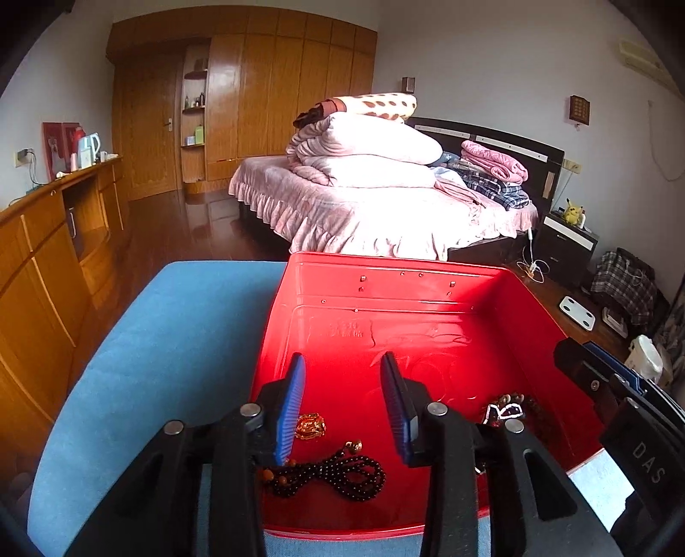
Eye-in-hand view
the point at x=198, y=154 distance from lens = 2.55m.
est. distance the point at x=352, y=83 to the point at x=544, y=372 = 3.97m.
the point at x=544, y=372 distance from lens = 0.19m.
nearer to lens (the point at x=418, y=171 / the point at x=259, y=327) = The point at x=259, y=327.
